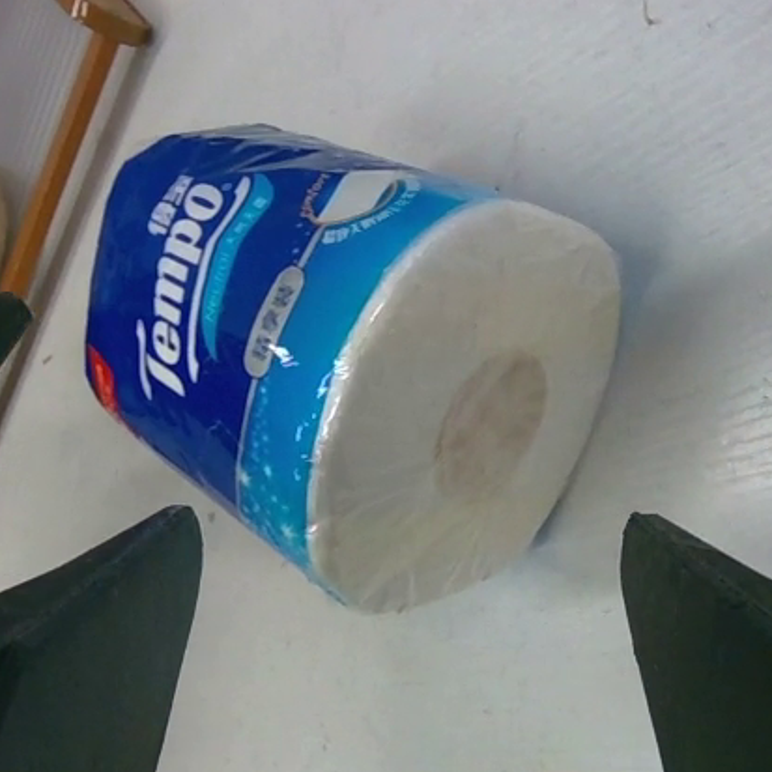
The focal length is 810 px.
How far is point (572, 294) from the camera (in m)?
0.19
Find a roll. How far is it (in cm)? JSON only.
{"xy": [352, 331], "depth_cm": 15.7}
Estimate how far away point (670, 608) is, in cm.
12.1
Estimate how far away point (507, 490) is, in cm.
21.1
